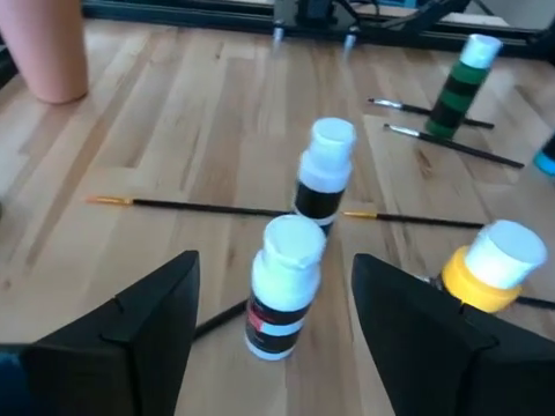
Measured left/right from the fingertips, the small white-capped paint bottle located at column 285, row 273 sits 0.7 cm right.
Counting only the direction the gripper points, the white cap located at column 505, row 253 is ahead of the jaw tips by 5.5 cm.
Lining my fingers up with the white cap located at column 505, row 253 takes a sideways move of 10.7 cm right.
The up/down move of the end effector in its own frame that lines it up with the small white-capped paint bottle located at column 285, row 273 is 2.7 cm down.
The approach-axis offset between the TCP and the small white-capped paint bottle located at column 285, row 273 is 5.0 cm.
